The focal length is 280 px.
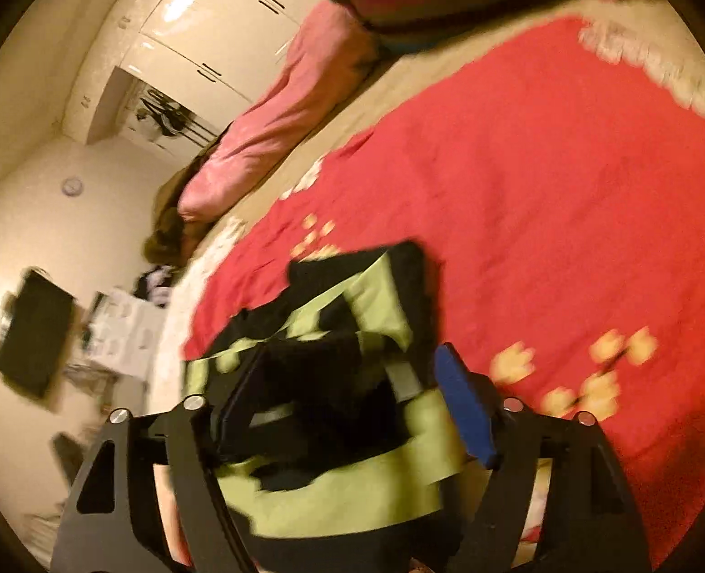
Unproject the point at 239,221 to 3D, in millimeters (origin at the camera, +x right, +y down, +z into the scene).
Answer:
(-276, -156, 632)

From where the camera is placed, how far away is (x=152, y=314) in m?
1.505

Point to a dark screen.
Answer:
[33, 330]

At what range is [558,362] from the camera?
0.363 feet

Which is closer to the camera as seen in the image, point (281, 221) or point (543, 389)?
point (543, 389)

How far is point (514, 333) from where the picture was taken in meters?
0.136

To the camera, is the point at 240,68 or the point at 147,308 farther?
the point at 240,68

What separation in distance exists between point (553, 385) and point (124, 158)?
3.646 m

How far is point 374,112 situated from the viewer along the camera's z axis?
412 millimetres

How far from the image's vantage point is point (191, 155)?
2712mm

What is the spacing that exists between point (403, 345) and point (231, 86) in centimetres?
260.7

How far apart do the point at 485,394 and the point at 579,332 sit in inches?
3.09

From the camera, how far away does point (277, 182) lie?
1.930ft

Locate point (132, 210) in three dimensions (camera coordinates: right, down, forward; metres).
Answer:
(-2.113, -0.713, 2.004)

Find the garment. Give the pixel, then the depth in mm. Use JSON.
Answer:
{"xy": [378, 302], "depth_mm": 195}

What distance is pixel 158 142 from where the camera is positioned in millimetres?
2427

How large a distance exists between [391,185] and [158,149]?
3619 millimetres

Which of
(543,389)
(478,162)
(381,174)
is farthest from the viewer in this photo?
(381,174)

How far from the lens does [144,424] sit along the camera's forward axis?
65mm
